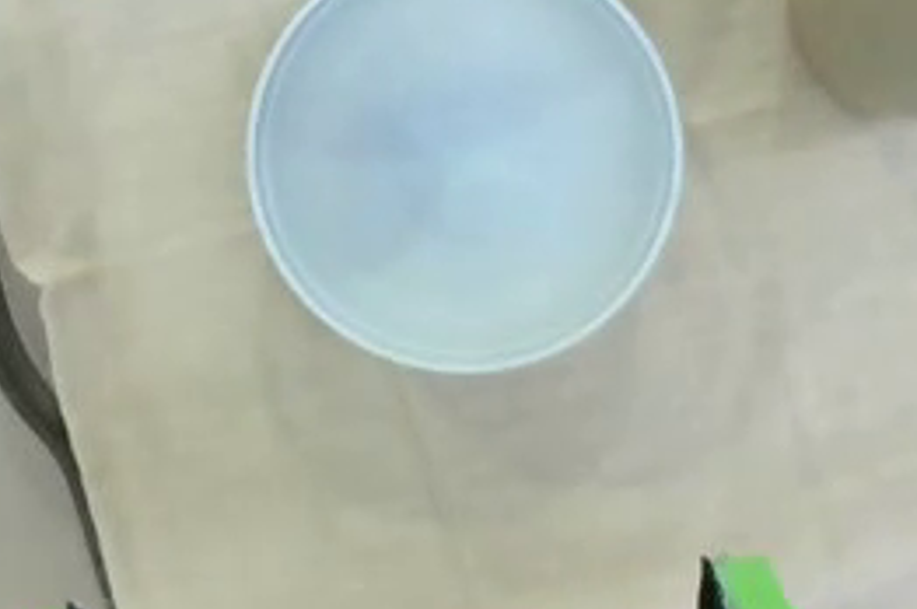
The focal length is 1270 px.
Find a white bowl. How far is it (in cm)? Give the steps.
Location: (463, 113)
Endpoints: (250, 155), (680, 155)
Apparent size = 680 - 250 = 430 px
True size ≈ 11.9 cm
Depth = focal length * true size / apparent size = 1270 * 11.9 / 430 = 35.1 cm
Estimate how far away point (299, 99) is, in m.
0.36
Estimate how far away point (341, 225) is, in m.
0.35
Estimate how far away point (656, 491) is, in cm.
37.5
